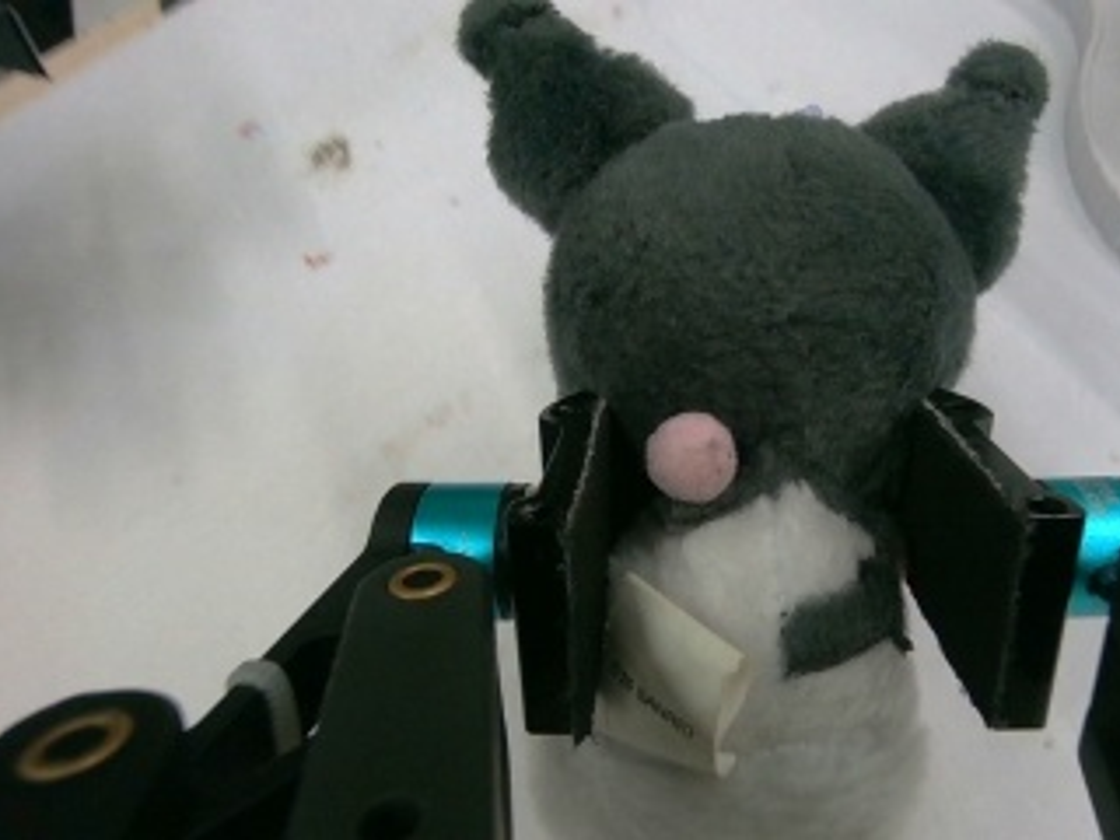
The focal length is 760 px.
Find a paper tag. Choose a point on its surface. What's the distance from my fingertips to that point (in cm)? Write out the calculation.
Where the fingertips would meet: pixel (738, 477), depth ≈ 11.2 cm
Paper tag: pixel (673, 673), depth ≈ 8.3 cm
Ahead = object depth - fingertip depth = 8.3 - 11.2 = -2.9 cm
Right of the fingertips ≈ -0.9 cm
Down from the fingertips ≈ 1.9 cm
Total distance = sqrt(ahead^2 + right^2 + down^2) = sqrt((-2.9)^2 + (-0.9)^2 + 1.9^2) = 3.6 cm
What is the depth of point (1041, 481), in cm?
8.5
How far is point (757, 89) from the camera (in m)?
0.26
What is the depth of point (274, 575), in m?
0.21
